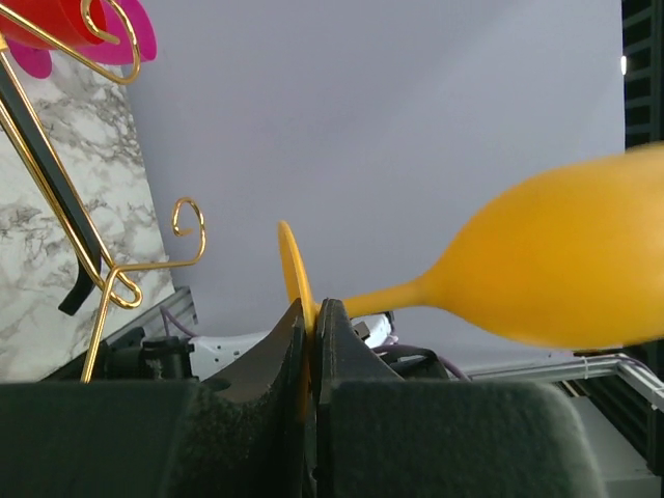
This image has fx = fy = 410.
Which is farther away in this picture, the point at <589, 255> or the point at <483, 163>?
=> Probably the point at <483, 163>.
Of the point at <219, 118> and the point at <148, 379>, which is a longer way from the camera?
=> The point at <219, 118> sits farther back.
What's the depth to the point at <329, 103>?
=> Roughly 80.1 centimetres.
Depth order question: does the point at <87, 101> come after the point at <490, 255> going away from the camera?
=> yes
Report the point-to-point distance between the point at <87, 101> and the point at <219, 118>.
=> 23.6 centimetres or so.
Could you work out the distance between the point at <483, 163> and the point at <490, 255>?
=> Estimated: 69.6 centimetres.
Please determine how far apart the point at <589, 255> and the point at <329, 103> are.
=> That's roughly 73.0 centimetres.
